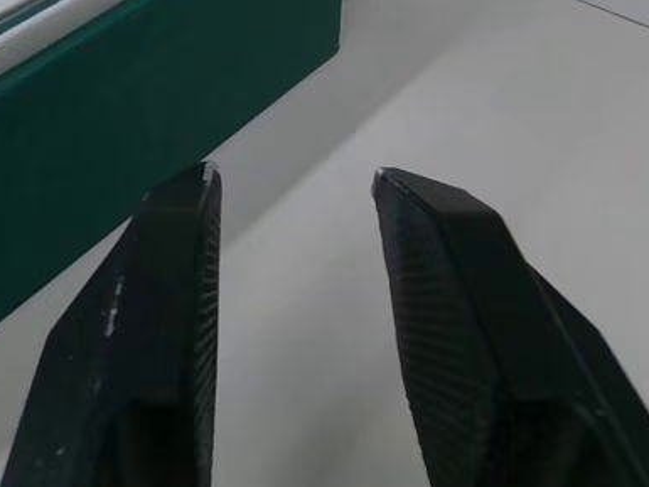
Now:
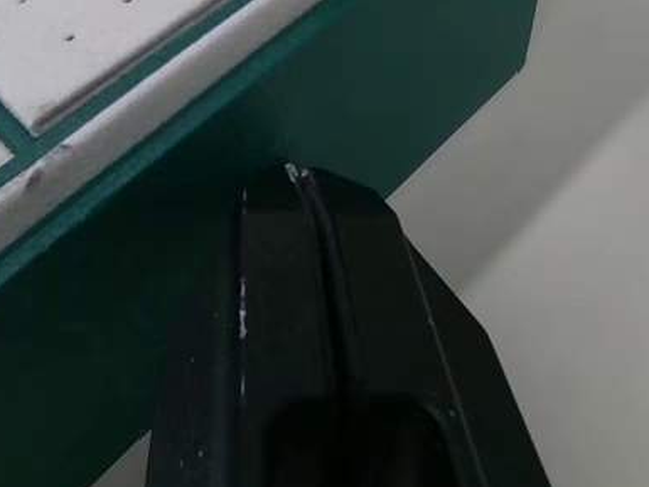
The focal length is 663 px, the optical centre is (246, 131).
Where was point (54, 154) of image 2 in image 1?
out of view
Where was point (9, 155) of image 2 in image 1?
out of view
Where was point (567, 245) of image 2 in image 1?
[352, 172]
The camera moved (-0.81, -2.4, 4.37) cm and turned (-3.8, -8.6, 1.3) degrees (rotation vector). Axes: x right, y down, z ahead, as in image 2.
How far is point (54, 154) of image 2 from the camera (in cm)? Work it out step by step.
Match in image 1: out of view, so can't triangulate
Depth ≈ 8.0 cm
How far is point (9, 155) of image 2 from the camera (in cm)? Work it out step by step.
Match in image 1: out of view, so can't triangulate
Depth ≈ 8.3 cm
